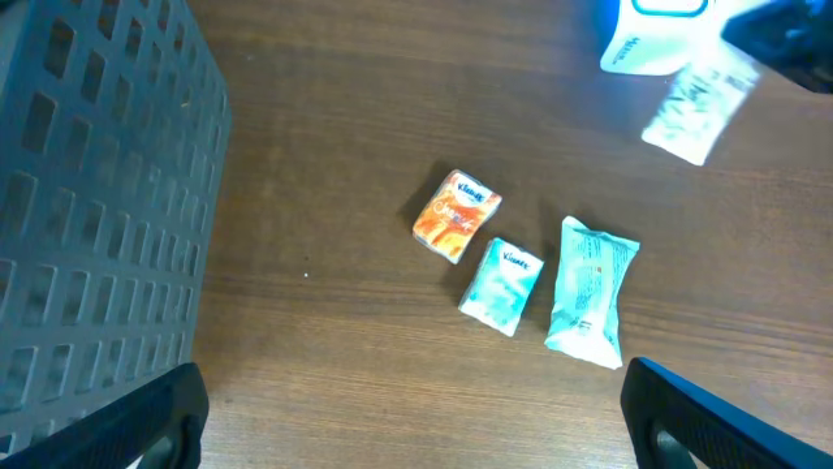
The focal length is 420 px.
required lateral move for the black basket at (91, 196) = Left
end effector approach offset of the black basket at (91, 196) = 136 mm
